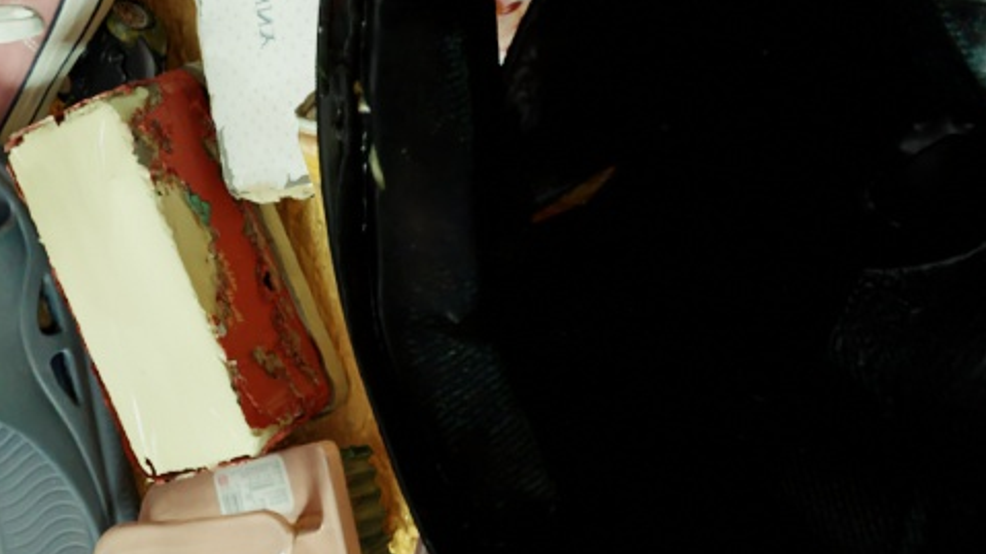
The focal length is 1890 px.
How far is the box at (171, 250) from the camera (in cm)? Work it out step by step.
Opposite edges: (101, 93), (256, 457)
True span ≈ 17.2 cm
Span in pixels = sqrt((256 - 101)^2 + (457 - 93)^2) = 396 px
Distance from the camera = focal length * true span / span in pixels = 1890 * 17.2 / 396 = 82.1 cm
